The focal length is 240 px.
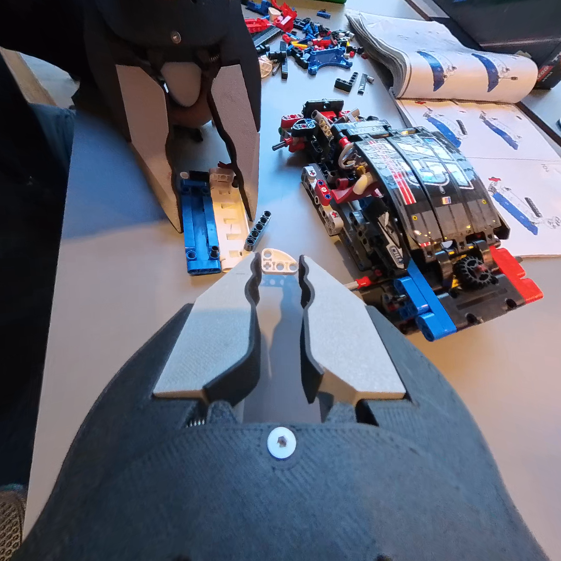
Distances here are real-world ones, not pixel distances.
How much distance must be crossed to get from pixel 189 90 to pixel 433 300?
0.740 feet

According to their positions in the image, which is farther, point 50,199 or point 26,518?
point 50,199

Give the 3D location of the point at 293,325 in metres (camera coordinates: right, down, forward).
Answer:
(0.009, 0.032, 0.170)

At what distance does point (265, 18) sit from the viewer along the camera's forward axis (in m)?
0.374

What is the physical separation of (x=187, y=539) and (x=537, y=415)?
0.768 feet

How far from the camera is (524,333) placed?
0.190 m

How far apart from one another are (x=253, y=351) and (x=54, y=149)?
17.61 inches

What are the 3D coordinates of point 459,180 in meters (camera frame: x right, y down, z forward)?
(0.117, -0.066, 0.155)

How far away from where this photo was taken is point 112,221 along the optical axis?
0.189 metres

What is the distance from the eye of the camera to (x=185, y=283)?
6.87 inches

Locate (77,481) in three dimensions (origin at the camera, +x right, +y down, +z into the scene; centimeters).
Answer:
(-4.1, 4.0, 4.7)

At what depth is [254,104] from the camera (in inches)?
6.65

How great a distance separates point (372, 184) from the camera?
0.176 metres

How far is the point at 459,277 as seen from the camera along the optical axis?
0.467ft

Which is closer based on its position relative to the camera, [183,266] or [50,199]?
[183,266]

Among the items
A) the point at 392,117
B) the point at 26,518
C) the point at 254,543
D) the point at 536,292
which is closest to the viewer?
the point at 254,543

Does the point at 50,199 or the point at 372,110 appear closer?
the point at 50,199

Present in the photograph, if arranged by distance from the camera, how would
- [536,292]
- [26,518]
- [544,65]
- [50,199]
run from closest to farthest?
[26,518], [536,292], [50,199], [544,65]

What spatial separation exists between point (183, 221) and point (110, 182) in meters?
0.085

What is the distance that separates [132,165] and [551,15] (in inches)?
24.05

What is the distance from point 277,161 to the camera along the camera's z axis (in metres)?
0.242

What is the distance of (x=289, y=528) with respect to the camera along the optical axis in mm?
39

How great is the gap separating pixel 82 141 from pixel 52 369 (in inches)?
8.16
